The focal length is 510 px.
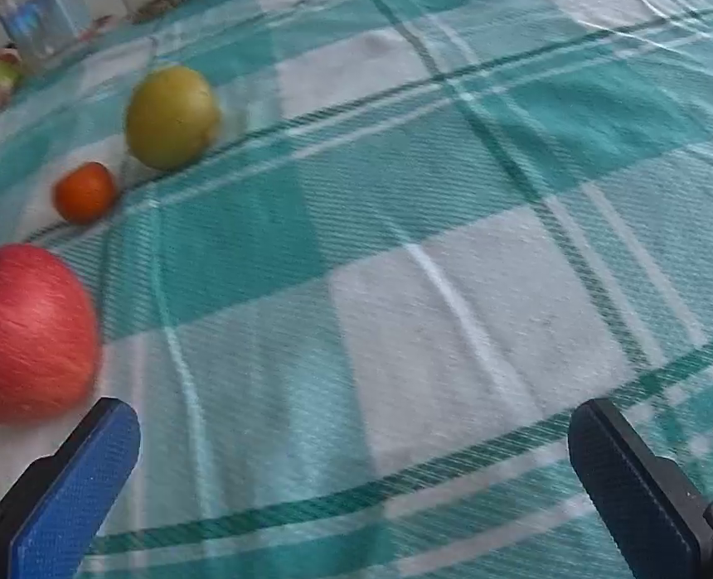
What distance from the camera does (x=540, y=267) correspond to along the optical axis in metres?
0.156

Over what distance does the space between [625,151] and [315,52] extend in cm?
19.1

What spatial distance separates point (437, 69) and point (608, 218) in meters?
0.125

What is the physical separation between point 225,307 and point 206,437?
5.0 centimetres

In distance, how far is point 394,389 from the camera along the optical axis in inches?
5.68

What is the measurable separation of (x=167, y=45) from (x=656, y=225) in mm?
382

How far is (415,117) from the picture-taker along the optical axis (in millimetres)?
218

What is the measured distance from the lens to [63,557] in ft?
0.227

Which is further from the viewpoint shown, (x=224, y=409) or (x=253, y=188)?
(x=253, y=188)

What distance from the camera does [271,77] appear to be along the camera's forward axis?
0.906 ft

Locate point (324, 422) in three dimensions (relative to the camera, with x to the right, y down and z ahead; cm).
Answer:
(-0.9, 3.8, 14.3)

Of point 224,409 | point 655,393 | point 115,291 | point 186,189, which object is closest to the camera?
point 655,393

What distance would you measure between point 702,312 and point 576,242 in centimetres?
4.9

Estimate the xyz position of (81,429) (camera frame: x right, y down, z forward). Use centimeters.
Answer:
(-5.7, 3.0, 9.3)

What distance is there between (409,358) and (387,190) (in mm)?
74

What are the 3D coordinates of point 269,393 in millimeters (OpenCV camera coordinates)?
(-26, 32, 153)

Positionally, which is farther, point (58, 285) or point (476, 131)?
point (476, 131)

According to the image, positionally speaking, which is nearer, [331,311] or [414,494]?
[414,494]

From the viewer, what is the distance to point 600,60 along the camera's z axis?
8.38 inches

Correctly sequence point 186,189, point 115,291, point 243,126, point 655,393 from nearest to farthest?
point 655,393 → point 115,291 → point 186,189 → point 243,126

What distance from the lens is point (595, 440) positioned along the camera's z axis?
9.4 centimetres

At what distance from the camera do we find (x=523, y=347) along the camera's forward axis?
0.142 metres

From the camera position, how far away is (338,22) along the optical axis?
30.3 centimetres
